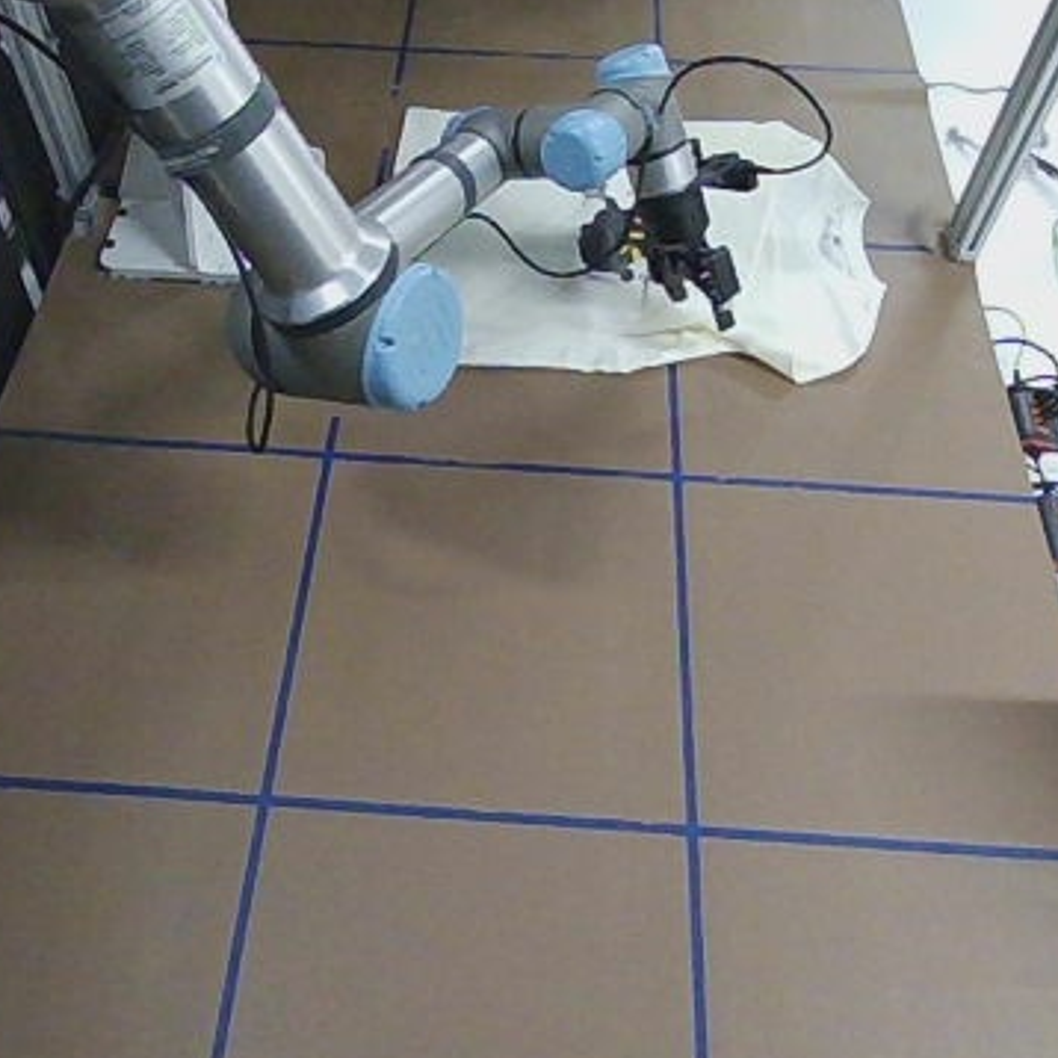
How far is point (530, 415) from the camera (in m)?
1.29
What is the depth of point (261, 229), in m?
0.76
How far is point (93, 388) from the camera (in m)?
1.30
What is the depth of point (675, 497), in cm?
122.0
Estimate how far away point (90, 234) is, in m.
1.45
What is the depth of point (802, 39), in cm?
172.2
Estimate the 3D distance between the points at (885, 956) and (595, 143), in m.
0.79
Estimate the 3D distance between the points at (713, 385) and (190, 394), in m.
0.63
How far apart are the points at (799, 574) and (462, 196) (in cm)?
53.2
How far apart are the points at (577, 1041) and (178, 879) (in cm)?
37.5
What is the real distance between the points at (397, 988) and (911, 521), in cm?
72.6
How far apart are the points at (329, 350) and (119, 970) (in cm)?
56.3
